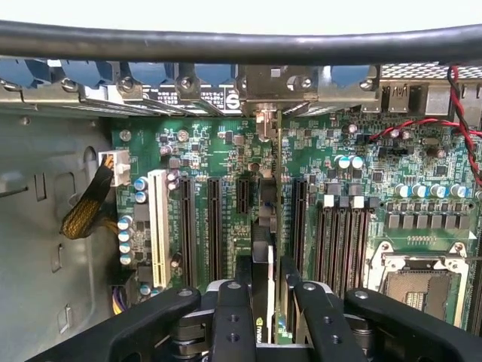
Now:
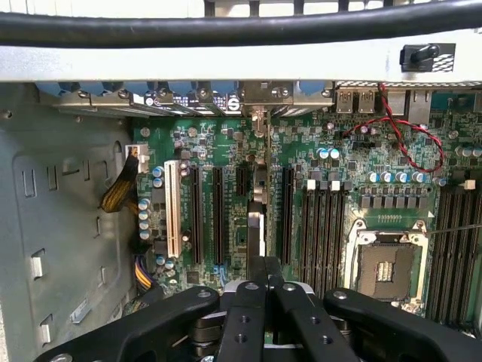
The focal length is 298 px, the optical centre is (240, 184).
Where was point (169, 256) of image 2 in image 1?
[155, 285]
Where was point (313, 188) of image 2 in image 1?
[331, 204]
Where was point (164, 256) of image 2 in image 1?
[149, 285]
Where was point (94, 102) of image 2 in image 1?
[27, 98]
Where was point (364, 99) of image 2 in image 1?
[396, 95]
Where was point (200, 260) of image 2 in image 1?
hidden
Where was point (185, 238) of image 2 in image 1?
[174, 264]
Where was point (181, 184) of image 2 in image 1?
[169, 198]
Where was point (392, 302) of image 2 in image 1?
hidden
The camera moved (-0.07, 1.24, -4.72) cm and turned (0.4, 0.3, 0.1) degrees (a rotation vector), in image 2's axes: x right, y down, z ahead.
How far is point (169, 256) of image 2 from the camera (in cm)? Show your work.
Match in image 1: (155, 285)
Lens distortion: small
With the camera's turn undone = (155, 285) rotated by (-0.4, -0.3, -0.1) degrees = (153, 288)
Parallax in y = 288 - 256 = 32 px
Pixels from centre = 288 - 184 = 104 px
Depth = (focal length × move down - pixels from centre × move ahead) / parallax = (298 × 1.24 - 104 × (-4.72)) / 32 = (369.52 - (-490.88)) / 32 = 860.4 / 32 = 26.9 cm
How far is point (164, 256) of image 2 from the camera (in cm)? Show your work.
Match in image 1: (149, 285)
Lens distortion: small
With the camera's turn undone = (149, 285) rotated by (-0.4, -0.3, -0.1) degrees = (147, 288)
Parallax in y = 288 - 256 = 32 px
Pixels from centre = 288 - 184 = 104 px
Depth = (focal length × move down - pixels from centre × move ahead) / parallax = (298 × 1.24 - 104 × (-4.72)) / 32 = (369.52 - (-490.88)) / 32 = 860.4 / 32 = 26.9 cm
